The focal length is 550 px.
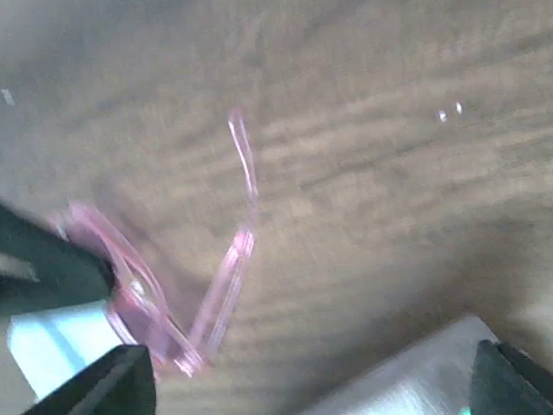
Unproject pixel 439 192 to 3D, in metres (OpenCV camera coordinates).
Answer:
(0.071, -0.006, 0.233)

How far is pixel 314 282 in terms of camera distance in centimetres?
27.7

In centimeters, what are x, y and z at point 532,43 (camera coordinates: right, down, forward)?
(10.1, -6.4, 20.5)

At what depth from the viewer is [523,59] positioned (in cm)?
20.8

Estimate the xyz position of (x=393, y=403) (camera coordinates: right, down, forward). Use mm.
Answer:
(33, 56, 156)

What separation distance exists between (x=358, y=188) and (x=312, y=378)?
0.327 ft

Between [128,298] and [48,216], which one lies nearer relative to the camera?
[128,298]

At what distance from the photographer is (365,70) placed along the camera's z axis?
25.5 cm

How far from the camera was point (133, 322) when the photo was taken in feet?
1.08

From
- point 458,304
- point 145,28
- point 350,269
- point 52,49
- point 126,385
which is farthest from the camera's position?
point 52,49

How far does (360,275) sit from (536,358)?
0.277 ft

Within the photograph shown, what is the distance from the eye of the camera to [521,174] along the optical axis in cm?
21.0

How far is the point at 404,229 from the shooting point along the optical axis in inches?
9.60

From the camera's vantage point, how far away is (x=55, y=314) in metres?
0.15

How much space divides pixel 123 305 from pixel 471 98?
267 millimetres

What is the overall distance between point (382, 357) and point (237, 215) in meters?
0.11

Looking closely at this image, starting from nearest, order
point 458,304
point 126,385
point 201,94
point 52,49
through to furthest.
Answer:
point 126,385
point 458,304
point 201,94
point 52,49

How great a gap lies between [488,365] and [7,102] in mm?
504

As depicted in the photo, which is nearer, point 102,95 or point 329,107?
point 329,107

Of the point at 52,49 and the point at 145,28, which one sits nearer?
the point at 145,28

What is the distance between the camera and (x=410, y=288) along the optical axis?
243 millimetres

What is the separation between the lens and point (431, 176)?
23.5 centimetres

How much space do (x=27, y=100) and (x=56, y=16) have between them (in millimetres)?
80
